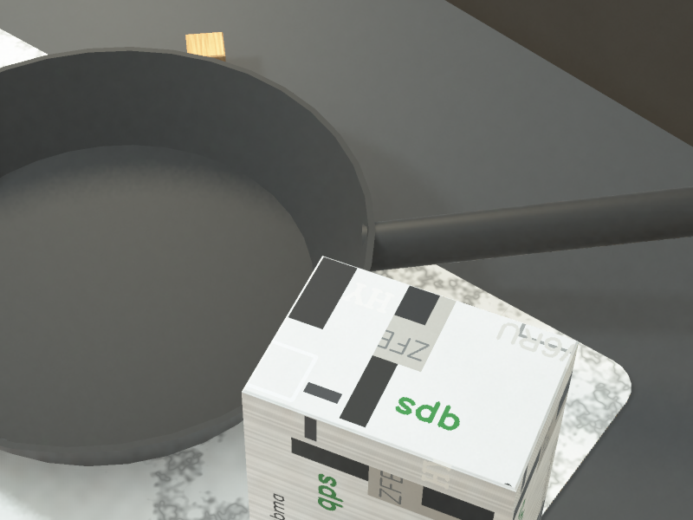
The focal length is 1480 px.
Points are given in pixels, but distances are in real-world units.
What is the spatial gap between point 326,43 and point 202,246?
164 mm

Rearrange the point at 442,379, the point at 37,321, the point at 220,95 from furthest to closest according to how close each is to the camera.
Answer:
1. the point at 220,95
2. the point at 37,321
3. the point at 442,379

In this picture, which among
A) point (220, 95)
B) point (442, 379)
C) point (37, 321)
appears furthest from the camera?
point (220, 95)

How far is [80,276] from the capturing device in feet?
2.242

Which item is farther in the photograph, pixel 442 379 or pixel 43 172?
pixel 43 172

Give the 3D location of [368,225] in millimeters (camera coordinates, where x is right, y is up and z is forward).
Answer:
(10, 15, 651)

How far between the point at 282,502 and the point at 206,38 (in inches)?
13.80

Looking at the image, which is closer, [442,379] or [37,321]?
[442,379]

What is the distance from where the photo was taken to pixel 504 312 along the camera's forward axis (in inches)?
26.70

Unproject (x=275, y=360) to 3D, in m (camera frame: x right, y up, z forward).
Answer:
(-0.022, -0.031, 0.459)

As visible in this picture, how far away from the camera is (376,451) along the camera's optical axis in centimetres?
44.4

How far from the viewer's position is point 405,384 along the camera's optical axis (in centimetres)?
45.3

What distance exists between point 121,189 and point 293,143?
3.45 inches

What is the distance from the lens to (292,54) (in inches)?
31.39

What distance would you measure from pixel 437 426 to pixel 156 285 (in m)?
0.267

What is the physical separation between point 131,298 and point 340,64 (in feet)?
0.637

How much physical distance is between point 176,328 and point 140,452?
0.086 m

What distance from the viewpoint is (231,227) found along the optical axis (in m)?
0.705

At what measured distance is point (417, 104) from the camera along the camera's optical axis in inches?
30.40

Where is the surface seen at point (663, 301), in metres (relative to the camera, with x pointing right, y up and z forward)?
(0.147, -0.019, 0.686)

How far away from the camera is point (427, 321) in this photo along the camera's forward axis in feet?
1.542

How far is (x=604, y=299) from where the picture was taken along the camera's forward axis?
68.6 centimetres
